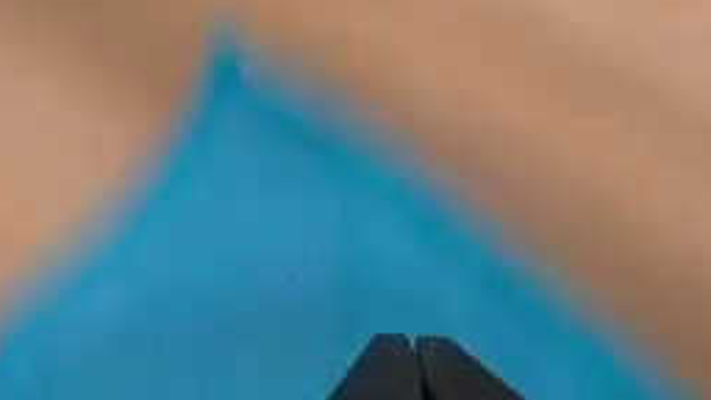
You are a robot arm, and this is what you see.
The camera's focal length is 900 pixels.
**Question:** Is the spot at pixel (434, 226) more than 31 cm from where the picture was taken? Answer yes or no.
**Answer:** No

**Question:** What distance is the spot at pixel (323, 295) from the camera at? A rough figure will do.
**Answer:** Looks like 16 cm.

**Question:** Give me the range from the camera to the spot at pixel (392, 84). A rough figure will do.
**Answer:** Its depth is about 17 cm.

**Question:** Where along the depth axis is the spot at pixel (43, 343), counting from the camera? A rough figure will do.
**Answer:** Approximately 17 cm.

